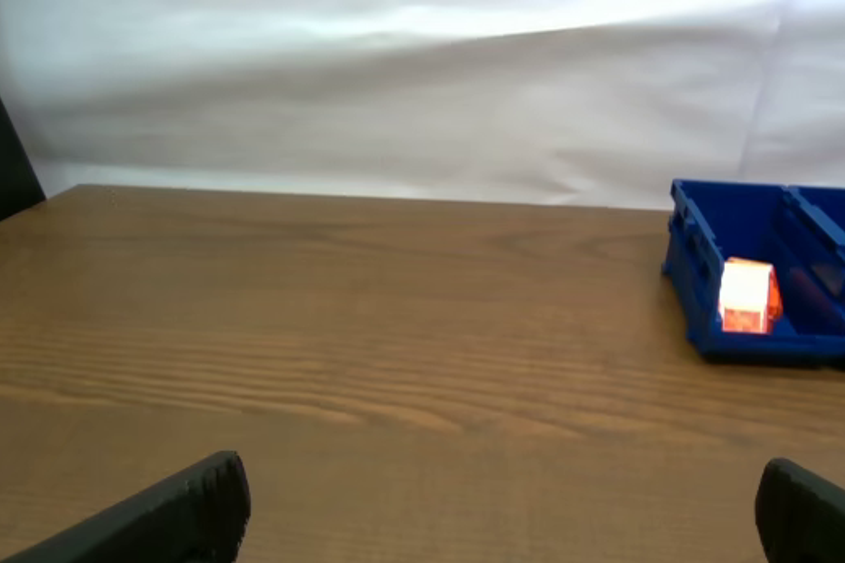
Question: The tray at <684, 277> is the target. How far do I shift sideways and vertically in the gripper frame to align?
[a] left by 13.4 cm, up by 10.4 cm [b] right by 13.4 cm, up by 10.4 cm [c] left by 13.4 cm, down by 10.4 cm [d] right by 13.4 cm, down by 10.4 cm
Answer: [d] right by 13.4 cm, down by 10.4 cm

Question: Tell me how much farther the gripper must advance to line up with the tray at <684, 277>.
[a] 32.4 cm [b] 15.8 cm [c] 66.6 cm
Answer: [a] 32.4 cm

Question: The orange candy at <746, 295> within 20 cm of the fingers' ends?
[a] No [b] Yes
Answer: [a] No

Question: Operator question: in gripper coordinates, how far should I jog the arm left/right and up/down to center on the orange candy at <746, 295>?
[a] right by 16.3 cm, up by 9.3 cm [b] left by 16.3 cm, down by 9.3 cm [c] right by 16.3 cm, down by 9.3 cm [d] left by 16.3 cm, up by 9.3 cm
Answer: [c] right by 16.3 cm, down by 9.3 cm

